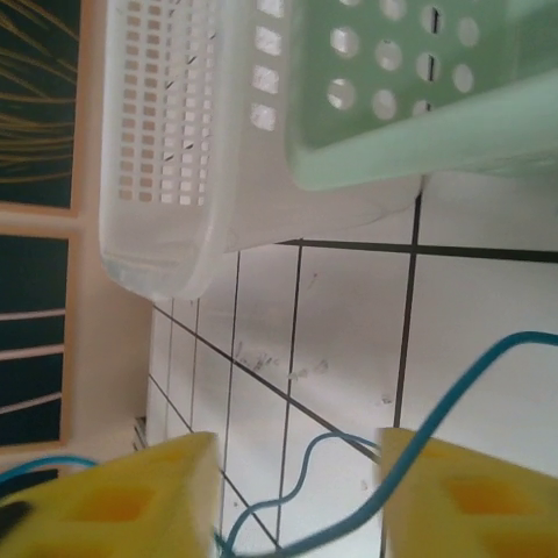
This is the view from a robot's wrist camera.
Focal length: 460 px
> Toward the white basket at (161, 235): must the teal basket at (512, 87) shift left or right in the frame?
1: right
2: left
2
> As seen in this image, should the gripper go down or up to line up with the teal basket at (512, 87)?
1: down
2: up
2
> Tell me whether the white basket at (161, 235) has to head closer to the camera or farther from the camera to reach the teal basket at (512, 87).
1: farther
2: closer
2
